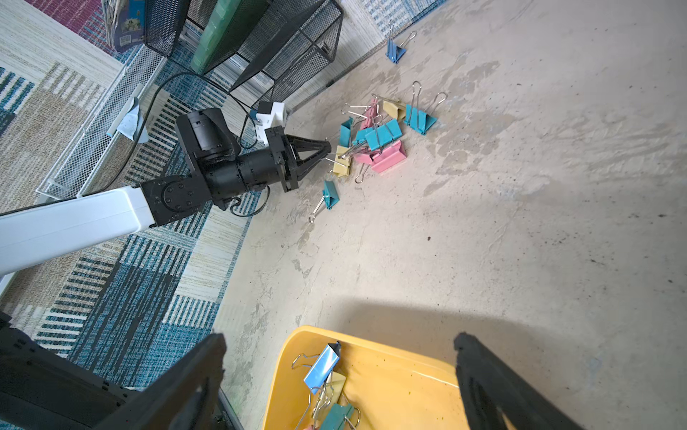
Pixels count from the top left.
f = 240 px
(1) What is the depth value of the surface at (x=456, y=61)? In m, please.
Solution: roughly 0.343 metres
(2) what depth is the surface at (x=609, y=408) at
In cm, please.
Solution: roughly 14.5 centimetres
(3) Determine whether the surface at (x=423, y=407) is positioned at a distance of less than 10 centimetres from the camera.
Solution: no
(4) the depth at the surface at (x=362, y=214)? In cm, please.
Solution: roughly 37.1 centimetres
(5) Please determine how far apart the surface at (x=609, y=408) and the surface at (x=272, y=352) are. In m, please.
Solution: roughly 0.403 metres
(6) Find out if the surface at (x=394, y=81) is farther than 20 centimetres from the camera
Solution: yes
